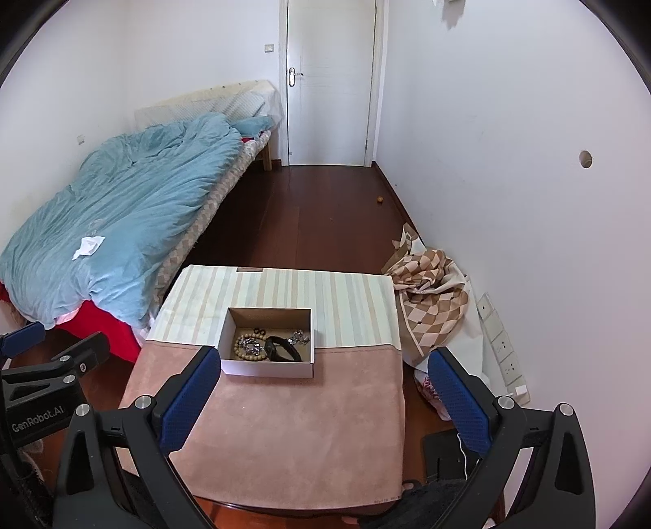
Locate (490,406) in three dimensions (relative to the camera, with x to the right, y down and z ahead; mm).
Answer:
(57, 45, 63)

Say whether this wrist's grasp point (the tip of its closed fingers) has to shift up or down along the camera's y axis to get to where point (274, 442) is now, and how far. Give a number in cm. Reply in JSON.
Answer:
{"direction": "down", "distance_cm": 25.2}

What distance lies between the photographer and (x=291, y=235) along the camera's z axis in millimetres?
1540

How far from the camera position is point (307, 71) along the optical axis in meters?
1.722

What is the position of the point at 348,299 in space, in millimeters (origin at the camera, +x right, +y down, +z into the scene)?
(60, 56, 602)

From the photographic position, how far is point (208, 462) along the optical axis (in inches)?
12.46

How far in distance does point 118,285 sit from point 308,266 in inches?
38.52

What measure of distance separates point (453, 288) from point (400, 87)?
160.5cm

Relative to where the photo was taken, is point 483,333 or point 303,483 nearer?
point 303,483

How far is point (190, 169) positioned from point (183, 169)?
0.039 m

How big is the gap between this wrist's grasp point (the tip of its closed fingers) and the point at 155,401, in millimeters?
88

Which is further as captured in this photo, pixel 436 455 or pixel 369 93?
pixel 369 93

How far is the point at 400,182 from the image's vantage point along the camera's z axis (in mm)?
1731

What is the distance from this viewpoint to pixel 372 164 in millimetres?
2432

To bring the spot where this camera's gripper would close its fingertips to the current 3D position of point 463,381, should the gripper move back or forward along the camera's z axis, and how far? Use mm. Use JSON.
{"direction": "back", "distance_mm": 50}

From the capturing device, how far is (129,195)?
2.624 feet

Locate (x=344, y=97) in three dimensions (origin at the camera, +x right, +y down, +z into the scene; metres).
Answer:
(0.194, -1.687, 1.928)

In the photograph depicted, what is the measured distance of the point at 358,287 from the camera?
2.069 ft

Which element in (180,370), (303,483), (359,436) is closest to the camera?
(303,483)

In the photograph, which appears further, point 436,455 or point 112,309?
point 436,455

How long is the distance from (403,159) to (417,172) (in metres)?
0.301

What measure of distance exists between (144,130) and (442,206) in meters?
2.326

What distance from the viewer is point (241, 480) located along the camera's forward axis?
0.993 feet

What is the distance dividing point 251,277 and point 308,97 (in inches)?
83.12

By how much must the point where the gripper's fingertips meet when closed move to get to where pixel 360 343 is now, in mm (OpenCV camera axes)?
(77, 106, 387)

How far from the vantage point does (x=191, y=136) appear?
1.445m

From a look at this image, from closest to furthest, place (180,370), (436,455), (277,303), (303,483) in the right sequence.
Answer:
(303,483) → (180,370) → (277,303) → (436,455)
